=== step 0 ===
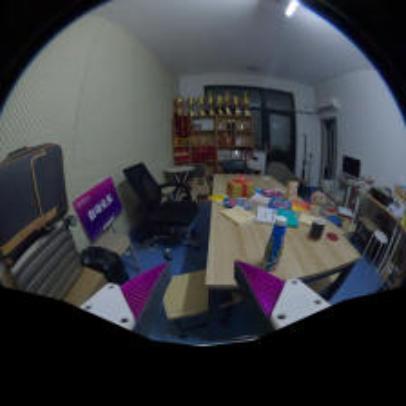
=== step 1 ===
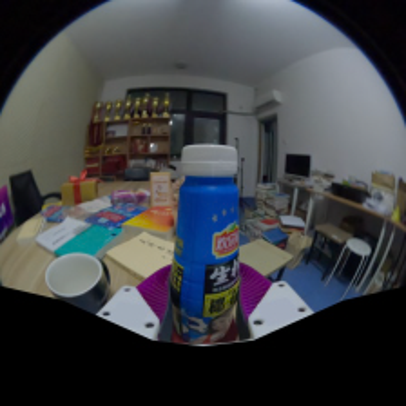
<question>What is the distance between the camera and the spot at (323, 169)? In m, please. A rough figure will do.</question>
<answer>1.7 meters</answer>
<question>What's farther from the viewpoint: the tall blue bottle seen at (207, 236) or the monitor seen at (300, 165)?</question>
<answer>The monitor</answer>
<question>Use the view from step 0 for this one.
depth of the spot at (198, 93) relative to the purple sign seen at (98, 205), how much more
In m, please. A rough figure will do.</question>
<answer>1.9 meters</answer>
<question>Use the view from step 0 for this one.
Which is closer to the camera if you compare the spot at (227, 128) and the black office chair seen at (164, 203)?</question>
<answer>The black office chair seen at (164, 203)</answer>
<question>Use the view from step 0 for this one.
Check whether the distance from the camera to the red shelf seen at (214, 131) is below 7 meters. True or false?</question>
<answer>True</answer>
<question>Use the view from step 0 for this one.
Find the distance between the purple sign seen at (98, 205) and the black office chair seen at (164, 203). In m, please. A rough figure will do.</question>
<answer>0.9 meters</answer>
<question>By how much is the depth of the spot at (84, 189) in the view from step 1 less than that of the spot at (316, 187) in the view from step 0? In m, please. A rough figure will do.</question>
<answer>3.0 meters</answer>
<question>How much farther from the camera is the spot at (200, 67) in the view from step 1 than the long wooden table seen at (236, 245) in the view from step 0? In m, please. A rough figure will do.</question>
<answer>1.8 meters</answer>
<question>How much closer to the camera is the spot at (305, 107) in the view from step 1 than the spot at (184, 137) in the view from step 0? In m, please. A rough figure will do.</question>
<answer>1.7 meters</answer>
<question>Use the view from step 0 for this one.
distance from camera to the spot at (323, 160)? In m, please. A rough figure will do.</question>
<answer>3.3 meters</answer>
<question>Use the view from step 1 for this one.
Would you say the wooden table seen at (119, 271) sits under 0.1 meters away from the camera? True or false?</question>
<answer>False</answer>
